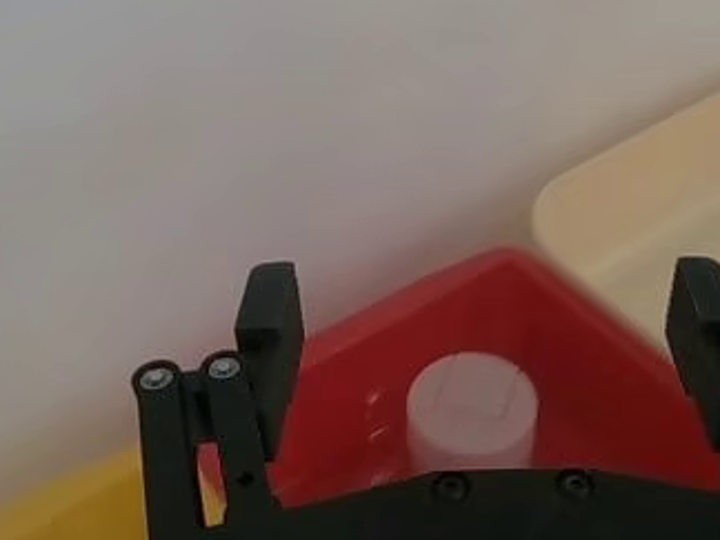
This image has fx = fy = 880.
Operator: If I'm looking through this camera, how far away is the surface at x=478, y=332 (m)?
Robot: From the lens, the surface at x=478, y=332 is about 0.435m away.
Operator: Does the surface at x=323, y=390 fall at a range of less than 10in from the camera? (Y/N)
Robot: N
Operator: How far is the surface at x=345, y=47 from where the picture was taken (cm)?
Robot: Measured from the camera, the surface at x=345, y=47 is 37.4cm away.
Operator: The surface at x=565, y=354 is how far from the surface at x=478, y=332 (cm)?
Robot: Measured in 3D, the distance from the surface at x=478, y=332 to the surface at x=565, y=354 is 4.7cm.
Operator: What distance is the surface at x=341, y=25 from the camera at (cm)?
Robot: Along the camera's viewing axis, the surface at x=341, y=25 is 36.7cm out.
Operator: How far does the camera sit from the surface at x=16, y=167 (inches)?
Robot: The distance between the lens and the surface at x=16, y=167 is 12.7in.
